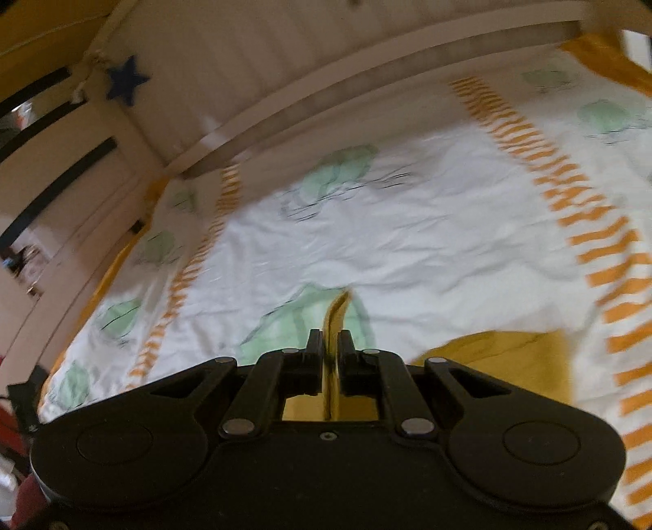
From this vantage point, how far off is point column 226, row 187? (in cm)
97.4 cm.
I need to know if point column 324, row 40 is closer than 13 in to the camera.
No.
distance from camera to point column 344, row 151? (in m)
0.750 m.
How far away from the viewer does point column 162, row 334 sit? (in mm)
584 mm.
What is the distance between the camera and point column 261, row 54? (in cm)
80.6 cm.
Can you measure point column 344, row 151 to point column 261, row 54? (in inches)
19.1 in.
